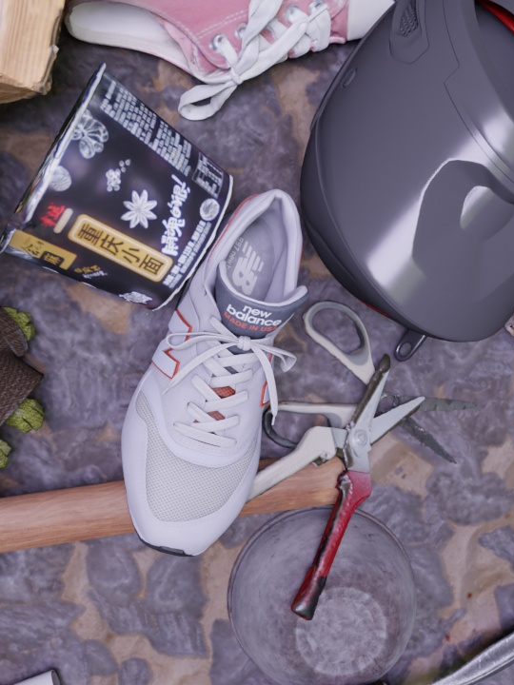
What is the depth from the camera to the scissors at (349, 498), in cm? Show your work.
Opposite edges: (421, 396), (307, 619)
Real size across the view ≈ 17.3 cm
Size in the image = √((421 − 307)² + (619 − 396)²) = 250 px
Focal length ≈ 870 px
Depth = focal length × real size / size in the image = 870 × 17.3 / 250 = 60.2 cm
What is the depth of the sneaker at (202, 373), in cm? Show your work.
Opposite edges: (276, 190), (155, 549)
Real size across the view ≈ 23.2 cm
Size in the image = √((276 − 155)² + (549 − 190)²) = 379 px
Depth = focal length × real size / size in the image = 870 × 23.2 / 379 = 53.3 cm
